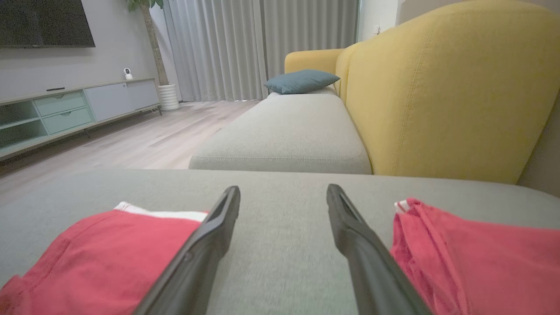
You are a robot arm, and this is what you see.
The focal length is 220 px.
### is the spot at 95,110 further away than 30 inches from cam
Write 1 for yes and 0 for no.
1

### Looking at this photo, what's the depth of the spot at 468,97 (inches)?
16.0

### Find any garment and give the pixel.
105,258

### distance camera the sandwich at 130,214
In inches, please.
not visible

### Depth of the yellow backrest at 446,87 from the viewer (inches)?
16.1

